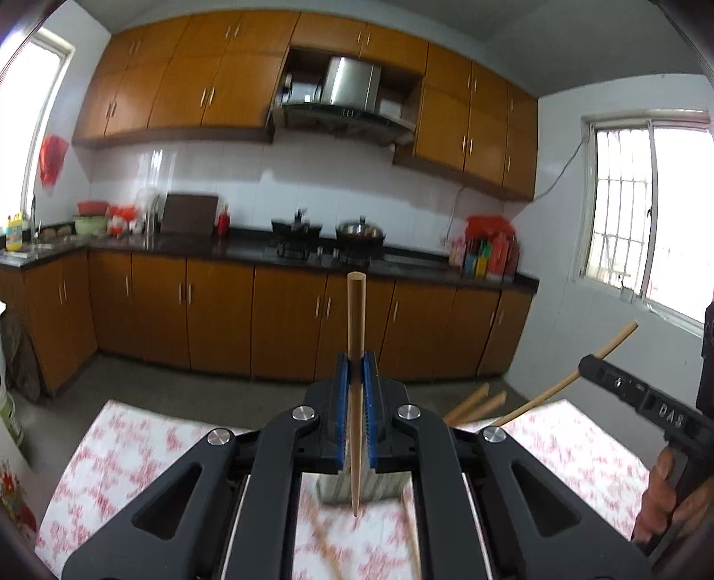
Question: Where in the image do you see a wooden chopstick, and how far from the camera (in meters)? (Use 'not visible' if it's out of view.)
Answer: x=357, y=339, 0.11m

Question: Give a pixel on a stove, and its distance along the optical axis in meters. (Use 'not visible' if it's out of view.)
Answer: x=293, y=252, 1.52m

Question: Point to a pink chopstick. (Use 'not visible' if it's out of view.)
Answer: not visible

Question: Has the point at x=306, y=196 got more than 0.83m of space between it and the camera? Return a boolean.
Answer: true

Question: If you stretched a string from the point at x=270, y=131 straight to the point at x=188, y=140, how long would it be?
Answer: 0.67m

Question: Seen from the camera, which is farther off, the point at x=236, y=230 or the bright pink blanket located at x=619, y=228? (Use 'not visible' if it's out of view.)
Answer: not visible

